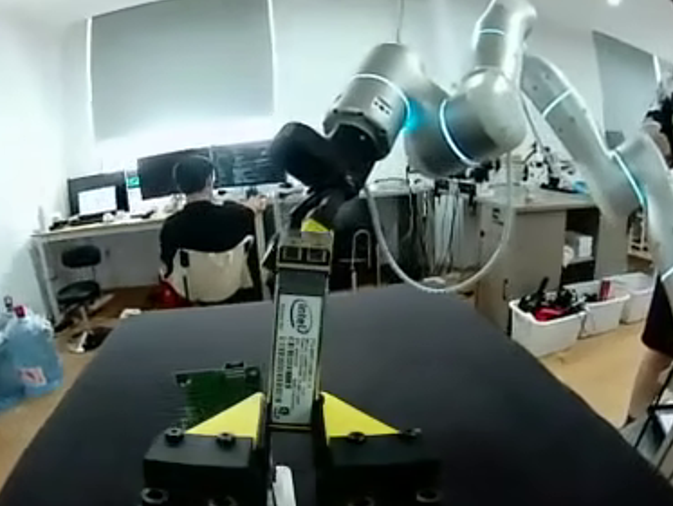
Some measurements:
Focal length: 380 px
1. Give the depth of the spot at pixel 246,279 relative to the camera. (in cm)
That's 203.2 centimetres.
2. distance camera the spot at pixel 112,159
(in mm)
About 2731 millimetres from the camera.
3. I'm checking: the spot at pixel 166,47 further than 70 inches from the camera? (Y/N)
Y
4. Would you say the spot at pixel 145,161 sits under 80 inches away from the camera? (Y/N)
N
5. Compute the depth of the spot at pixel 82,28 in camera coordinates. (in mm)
Close to 2372 millimetres.
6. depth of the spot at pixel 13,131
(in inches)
Somewhere near 74.2 inches.
